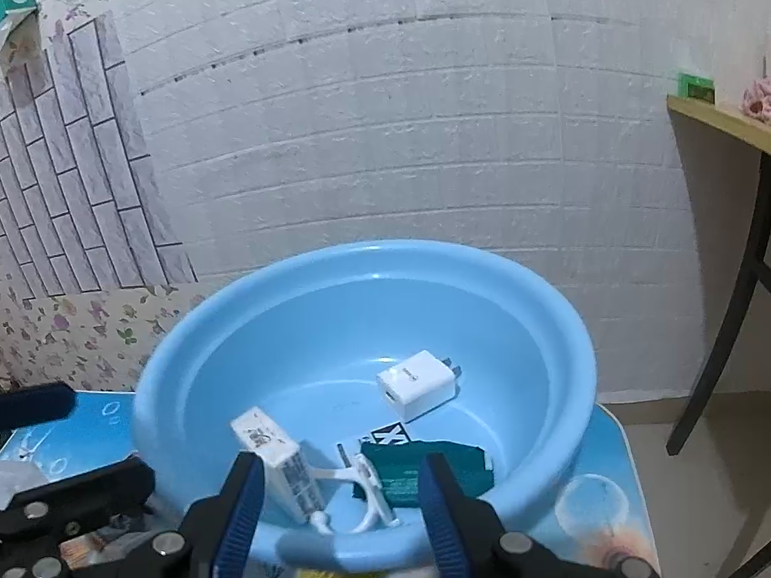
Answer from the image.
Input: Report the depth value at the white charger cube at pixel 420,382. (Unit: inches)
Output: 11.2 inches or so.
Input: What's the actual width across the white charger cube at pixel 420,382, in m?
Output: 0.049 meters wide.
